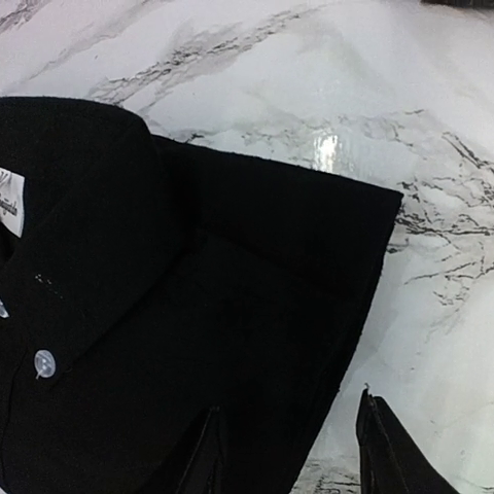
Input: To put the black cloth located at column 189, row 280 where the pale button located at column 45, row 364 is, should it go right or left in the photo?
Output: left
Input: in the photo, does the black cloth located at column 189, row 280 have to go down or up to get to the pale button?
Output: down
